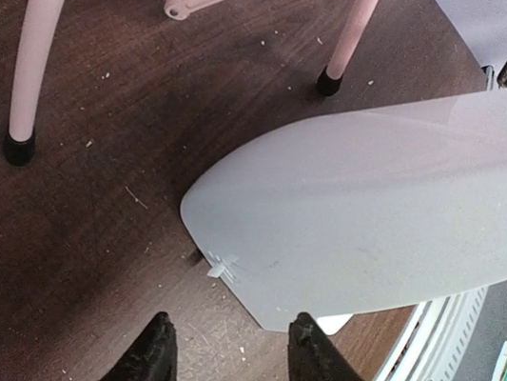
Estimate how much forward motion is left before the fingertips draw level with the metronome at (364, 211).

0.009 m

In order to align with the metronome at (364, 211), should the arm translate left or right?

Right

